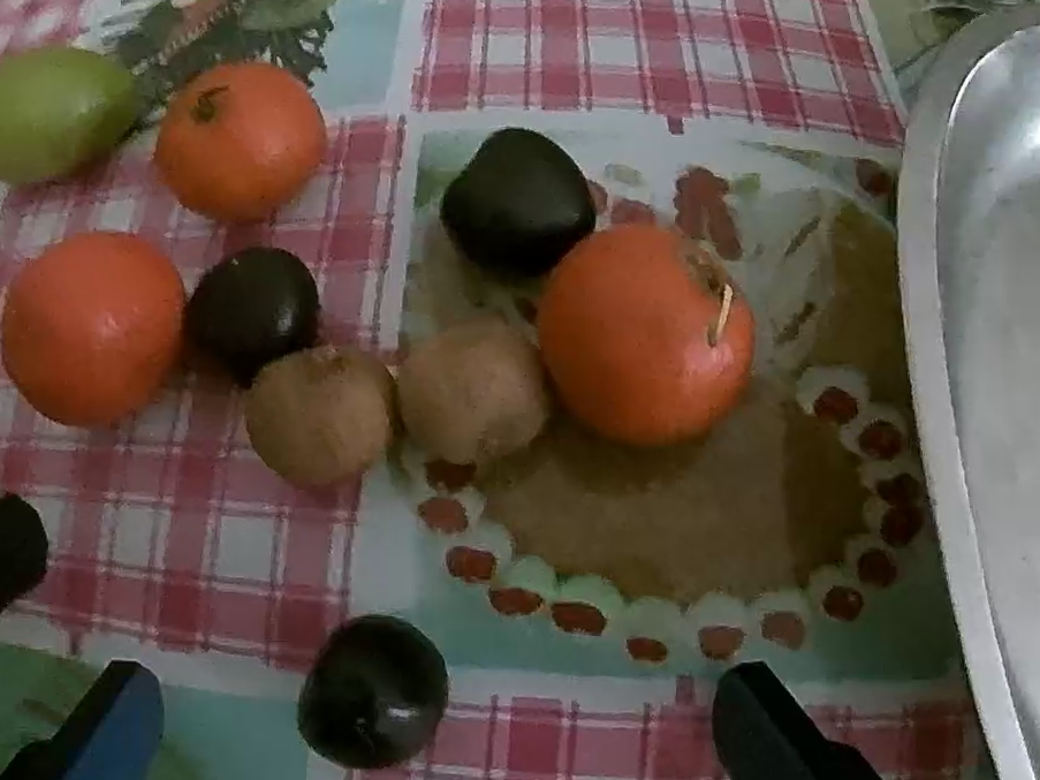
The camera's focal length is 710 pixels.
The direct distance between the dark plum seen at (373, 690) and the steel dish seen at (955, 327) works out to 136 millimeters.
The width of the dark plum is 23 millimeters.
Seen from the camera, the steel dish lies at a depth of 116 millimeters.
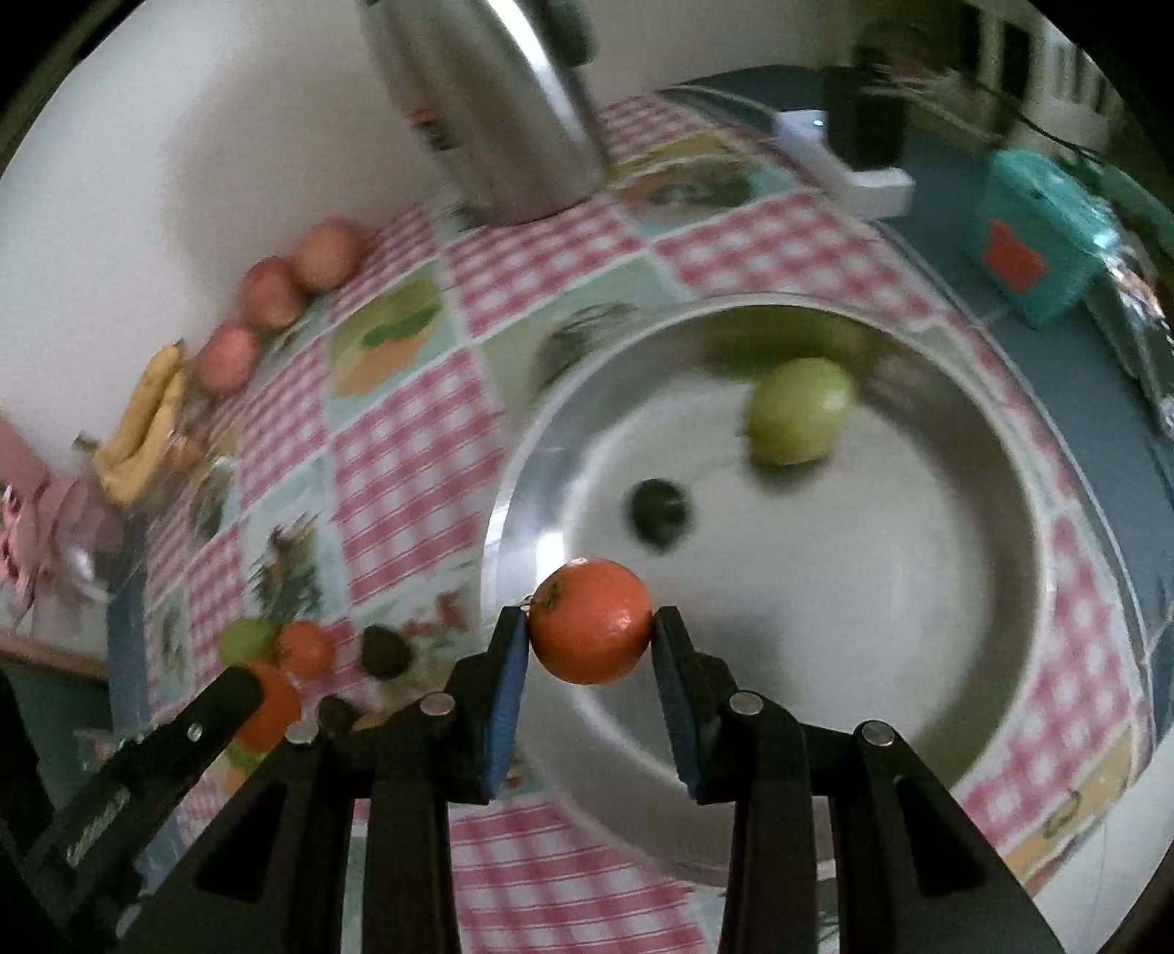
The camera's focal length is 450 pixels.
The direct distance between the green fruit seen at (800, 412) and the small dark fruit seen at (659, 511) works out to 68 millimeters.
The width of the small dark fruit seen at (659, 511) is 29 millimeters.
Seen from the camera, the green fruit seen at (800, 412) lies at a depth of 154 millimeters.
